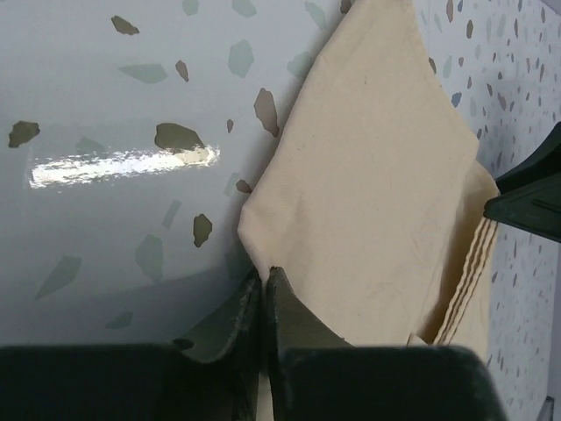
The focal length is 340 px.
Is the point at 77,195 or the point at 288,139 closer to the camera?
the point at 77,195

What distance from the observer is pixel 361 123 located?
7.16 inches

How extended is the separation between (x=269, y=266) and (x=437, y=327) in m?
0.181

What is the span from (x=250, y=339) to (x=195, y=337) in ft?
0.041

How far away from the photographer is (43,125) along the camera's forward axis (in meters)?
0.095

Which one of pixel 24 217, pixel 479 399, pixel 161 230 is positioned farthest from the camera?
pixel 161 230

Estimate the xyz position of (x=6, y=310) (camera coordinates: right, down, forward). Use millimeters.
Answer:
(-78, 27, 94)

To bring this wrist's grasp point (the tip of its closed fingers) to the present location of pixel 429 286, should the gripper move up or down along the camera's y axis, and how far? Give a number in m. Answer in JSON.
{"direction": "down", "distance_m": 0.027}

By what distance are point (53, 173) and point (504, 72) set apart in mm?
402

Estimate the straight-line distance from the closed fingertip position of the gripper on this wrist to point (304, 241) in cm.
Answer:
2.3

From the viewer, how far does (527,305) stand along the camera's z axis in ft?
1.690

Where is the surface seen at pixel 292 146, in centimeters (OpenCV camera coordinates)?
(0.3, -3.0, 15.1)

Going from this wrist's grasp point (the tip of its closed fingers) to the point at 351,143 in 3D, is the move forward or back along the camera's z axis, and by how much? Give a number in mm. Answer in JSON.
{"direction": "forward", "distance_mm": 29}

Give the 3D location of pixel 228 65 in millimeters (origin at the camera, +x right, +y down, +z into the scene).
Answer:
(-23, -58, 132)

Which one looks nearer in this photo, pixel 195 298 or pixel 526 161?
pixel 195 298

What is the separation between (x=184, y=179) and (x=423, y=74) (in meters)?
0.177

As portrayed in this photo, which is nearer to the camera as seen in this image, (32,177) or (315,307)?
(32,177)

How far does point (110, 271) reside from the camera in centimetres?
11.1

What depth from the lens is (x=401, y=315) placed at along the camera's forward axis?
0.727ft

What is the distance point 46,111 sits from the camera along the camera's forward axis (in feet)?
0.312

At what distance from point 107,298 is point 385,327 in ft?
0.530

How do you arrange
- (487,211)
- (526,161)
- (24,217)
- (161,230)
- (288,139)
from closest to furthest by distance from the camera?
(24,217), (161,230), (288,139), (487,211), (526,161)

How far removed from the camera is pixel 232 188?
13.9 centimetres

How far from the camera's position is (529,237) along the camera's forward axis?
482 mm

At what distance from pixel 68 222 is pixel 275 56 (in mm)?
104

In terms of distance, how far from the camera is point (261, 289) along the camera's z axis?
120 mm

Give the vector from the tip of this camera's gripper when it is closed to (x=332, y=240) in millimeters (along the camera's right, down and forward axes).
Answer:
(32, -11, 24)
